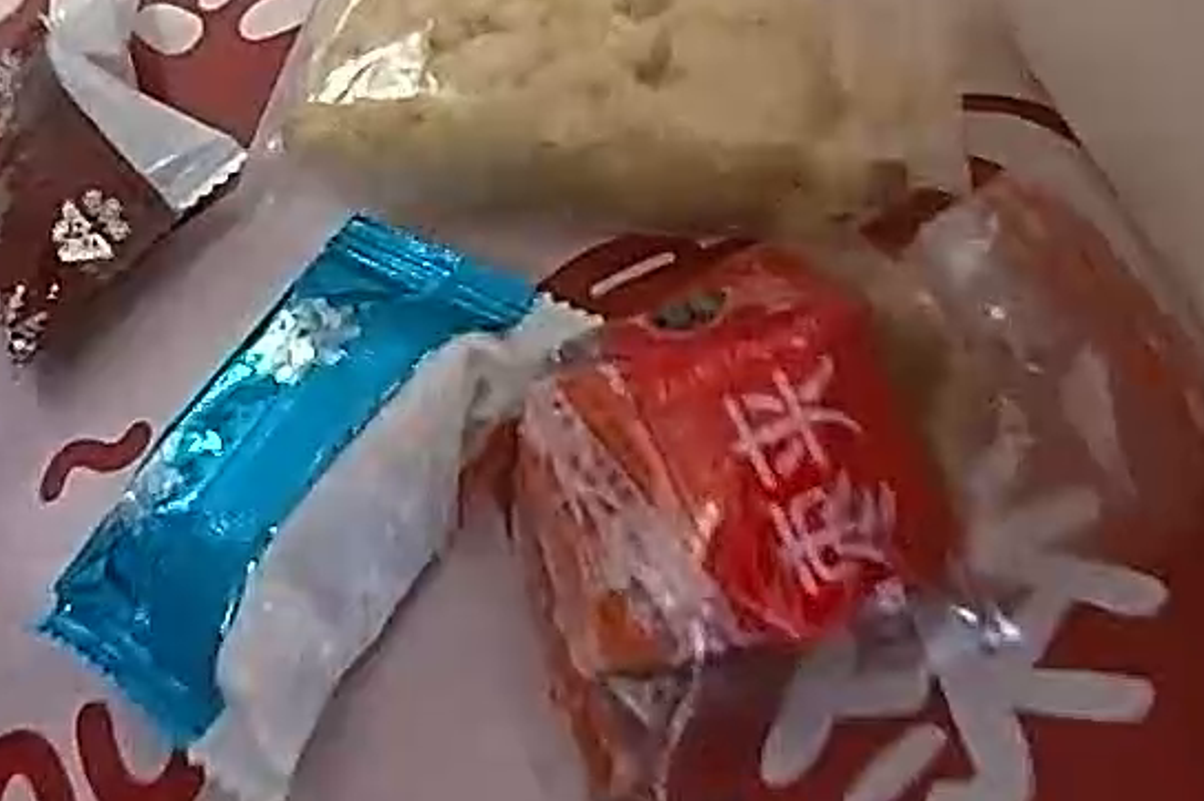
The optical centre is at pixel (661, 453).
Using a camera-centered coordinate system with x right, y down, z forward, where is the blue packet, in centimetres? (-4.8, 0.4, 16.2)
